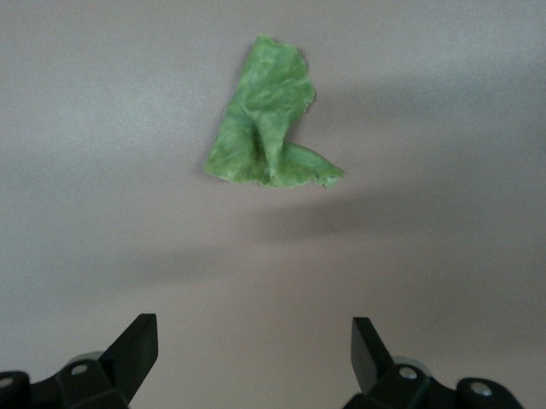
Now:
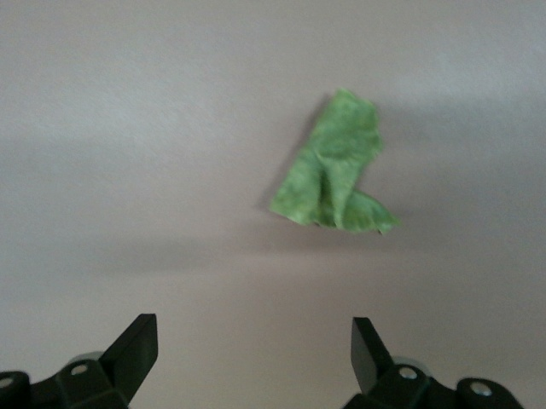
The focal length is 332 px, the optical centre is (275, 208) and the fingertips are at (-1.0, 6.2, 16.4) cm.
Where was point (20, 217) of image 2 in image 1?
out of view
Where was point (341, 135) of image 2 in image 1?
[266, 85]
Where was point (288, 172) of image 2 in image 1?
[219, 131]
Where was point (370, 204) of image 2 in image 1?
[310, 158]
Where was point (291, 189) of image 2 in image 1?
[222, 148]
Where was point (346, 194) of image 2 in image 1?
[278, 147]
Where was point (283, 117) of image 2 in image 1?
[208, 74]
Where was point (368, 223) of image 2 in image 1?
[307, 177]
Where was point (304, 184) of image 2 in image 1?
[233, 141]
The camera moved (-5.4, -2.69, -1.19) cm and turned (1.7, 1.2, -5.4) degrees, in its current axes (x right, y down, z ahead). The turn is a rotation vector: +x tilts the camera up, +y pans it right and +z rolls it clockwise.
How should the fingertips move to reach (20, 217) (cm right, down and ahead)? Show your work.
Match in image 1: out of view, so can't triangulate
Depth ≈ 29.4 cm
Right of the camera ≈ -22.9 cm
Down from the camera ≈ 0.9 cm
From the fingertips = (right, down, depth) - fingertips = (-22.9, 0.9, 29.4) - (-1.0, 6.2, 16.4) = (-21.9, -5.3, 13.0) cm
Would the fingertips close on that exact spot? no
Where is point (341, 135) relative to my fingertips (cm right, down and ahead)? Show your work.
Match in image 1: (266, 85)
Lens distortion: small
Corrected for the turn = (266, 85) rotated by (-1.7, -1.2, 5.4) degrees = (270, 95)
Disparity in x = 270 - 341 = -71 px
Pixels from centre = 270 - 275 = -5 px
Depth = (focal length * move right - pixels from centre * move ahead) / disparity = (332 * (-5.4) - (-5) * (-1.19)) / (-71) = (-1792.8 - 5.95) / (-71) = -1798.75 / (-71) = 25.3 cm
Right of the camera = (x - centre x) * depth / focal length = (341 - 275) * 25.3 / 332 = 5.0 cm
Down from the camera = (y - centre y) * depth / focal length = (135 - 208) * 25.3 / 332 = -5.6 cm
From the fingertips = (right, down, depth) - fingertips = (5.0, -5.6, 25.3) - (-1.0, 6.2, 16.4) = (6.0, -11.8, 8.9) cm
Would the fingertips close on that exact spot? no
